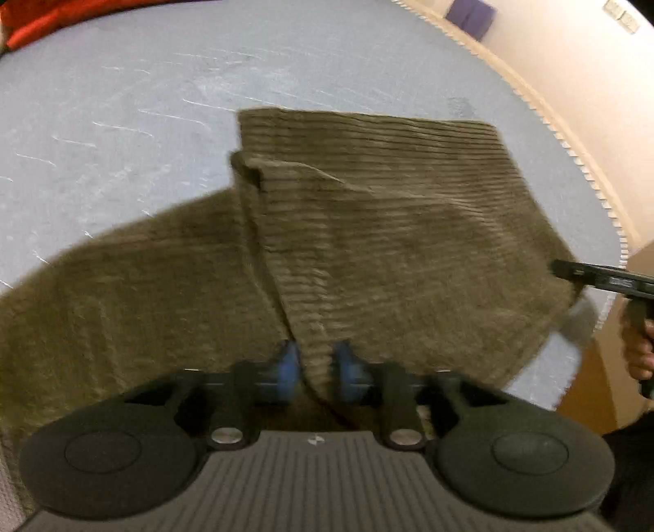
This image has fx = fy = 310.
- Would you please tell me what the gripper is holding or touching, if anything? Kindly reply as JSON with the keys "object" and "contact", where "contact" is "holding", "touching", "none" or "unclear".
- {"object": "ribbed olive-brown cloth", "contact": "unclear"}
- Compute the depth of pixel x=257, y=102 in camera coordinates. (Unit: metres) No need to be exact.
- 0.30 m.
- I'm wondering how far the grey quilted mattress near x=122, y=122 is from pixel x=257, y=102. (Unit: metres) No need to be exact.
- 0.15 m.
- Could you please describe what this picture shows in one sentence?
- A wide-angle view from a gripper's camera shows a ribbed olive-brown cloth, partly folded over, lying on a pale grey-blue padded surface, with a hand holding a black device at the right edge.
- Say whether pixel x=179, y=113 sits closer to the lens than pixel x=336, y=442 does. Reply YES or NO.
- NO.
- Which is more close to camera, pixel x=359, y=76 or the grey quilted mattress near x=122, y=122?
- The grey quilted mattress near x=122, y=122.
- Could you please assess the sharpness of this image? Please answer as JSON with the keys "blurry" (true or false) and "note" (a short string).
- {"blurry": true, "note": "The cloth and the gripper tips look somewhat soft and smeared."}
